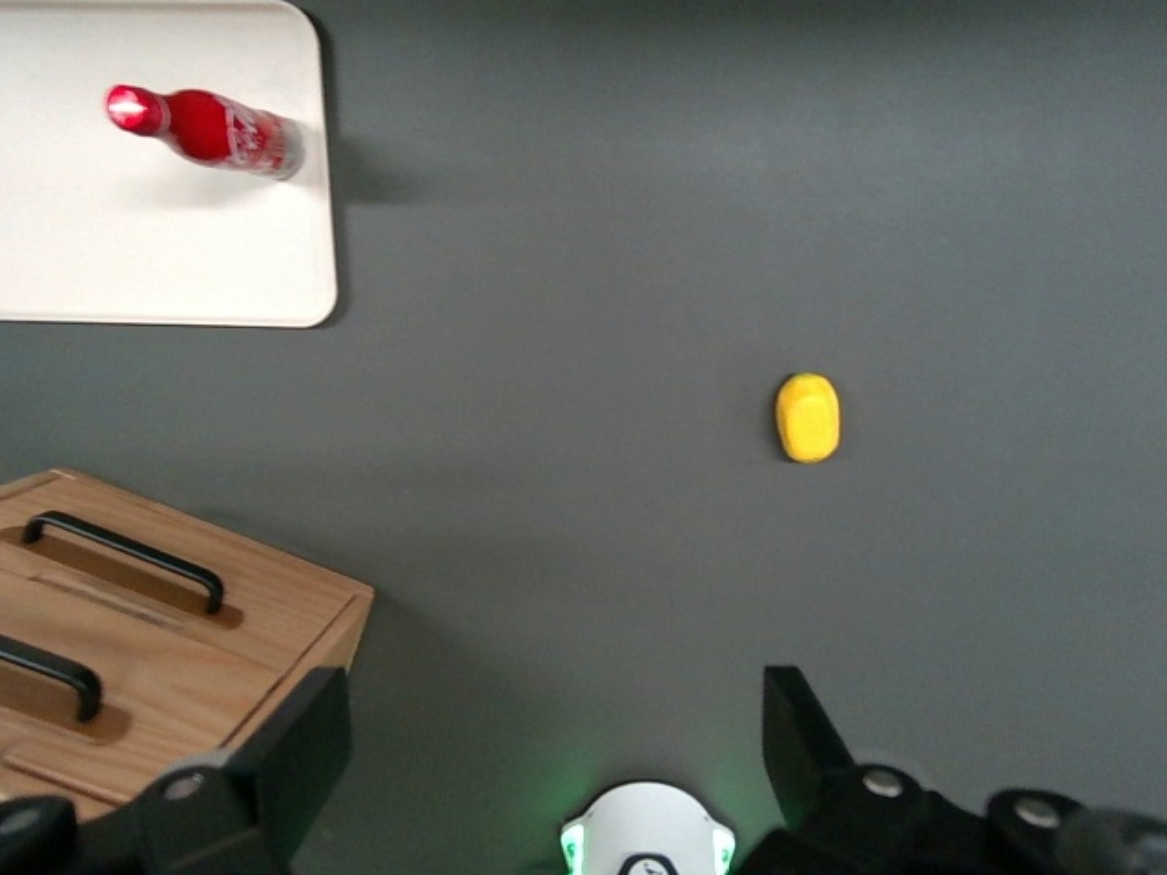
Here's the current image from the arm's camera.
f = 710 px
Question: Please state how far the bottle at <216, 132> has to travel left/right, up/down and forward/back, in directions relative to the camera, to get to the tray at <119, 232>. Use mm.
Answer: left by 164, down by 28 and forward by 142

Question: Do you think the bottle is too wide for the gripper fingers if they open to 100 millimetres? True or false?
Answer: false

